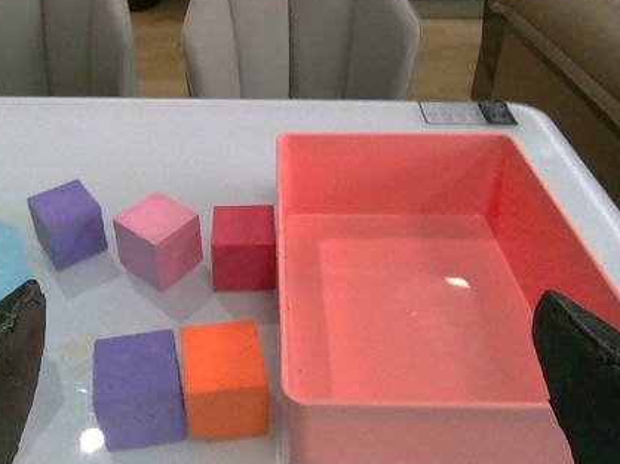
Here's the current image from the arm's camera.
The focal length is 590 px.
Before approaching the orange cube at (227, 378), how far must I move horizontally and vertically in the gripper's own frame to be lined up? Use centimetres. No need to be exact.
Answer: left: 2 centimetres, down: 26 centimetres
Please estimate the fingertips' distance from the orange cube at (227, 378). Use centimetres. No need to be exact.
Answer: approximately 34 centimetres
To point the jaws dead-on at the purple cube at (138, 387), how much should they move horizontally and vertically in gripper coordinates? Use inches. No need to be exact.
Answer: left: 3 inches, down: 11 inches
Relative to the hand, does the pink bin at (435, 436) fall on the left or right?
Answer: right
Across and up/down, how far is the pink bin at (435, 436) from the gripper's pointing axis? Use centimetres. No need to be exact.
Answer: right: 11 centimetres, down: 26 centimetres
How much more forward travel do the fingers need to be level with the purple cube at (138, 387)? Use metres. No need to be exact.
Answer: approximately 0.21 metres
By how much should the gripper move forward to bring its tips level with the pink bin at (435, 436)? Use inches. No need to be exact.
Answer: approximately 6 inches
